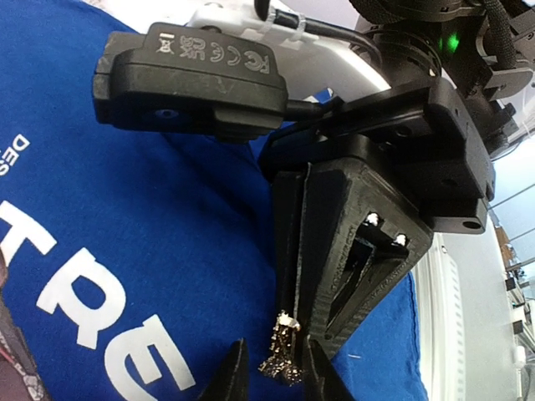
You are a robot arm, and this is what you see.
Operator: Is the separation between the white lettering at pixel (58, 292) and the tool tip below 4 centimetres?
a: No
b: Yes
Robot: a
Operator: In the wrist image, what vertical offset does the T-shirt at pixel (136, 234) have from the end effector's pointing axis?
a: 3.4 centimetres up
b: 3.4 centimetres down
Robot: a
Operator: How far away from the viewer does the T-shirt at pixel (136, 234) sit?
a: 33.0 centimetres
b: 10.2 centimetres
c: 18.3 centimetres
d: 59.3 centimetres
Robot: b
